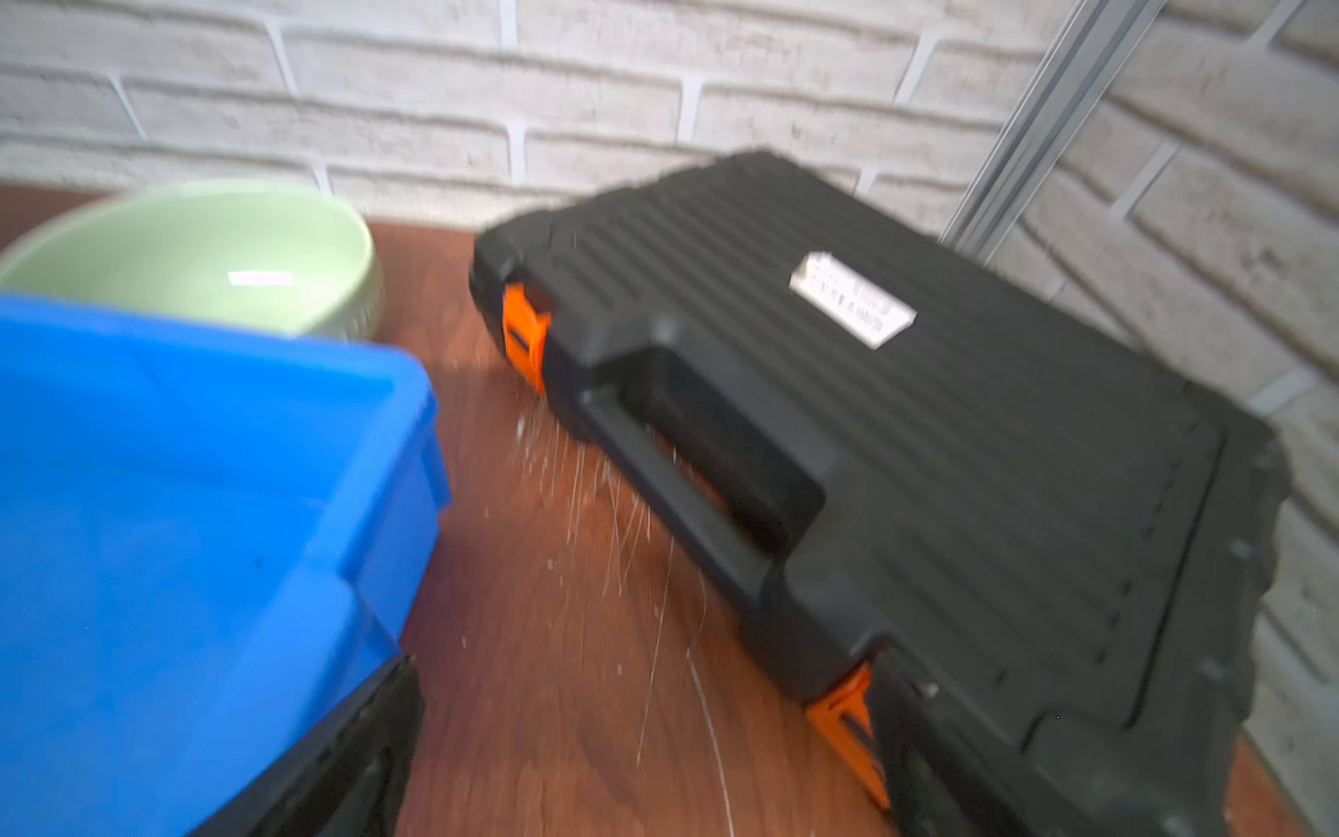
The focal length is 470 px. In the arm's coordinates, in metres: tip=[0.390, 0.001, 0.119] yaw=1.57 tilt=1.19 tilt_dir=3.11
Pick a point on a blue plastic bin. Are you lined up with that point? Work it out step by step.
Blue plastic bin: pixel (225, 492)
Where the gripper would land if lowered vertically: (615, 758)
Offset right in the image: about -0.191 m
Offset up in the image: about 0.098 m
Image right, in the arm's axes = (cos(yaw), sin(yaw)) = (cos(1.57), sin(1.57)) = (0.001, 1.000)
Image up, in the arm's axes = (-sin(yaw), cos(yaw)) = (-1.000, 0.001)
Move = offset right * image right + offset up * image up = -0.191 * (0.001, 1.000) + 0.098 * (-1.000, 0.001) = (-0.098, -0.191) m
New position = tip + move = (0.390, 0.001) + (-0.098, -0.191) = (0.292, -0.190) m
Length of the move = sqrt((-0.098)^2 + (-0.191)^2) = 0.215 m
Lined up (within 0.02 m)? 0.215 >= 0.02, so no
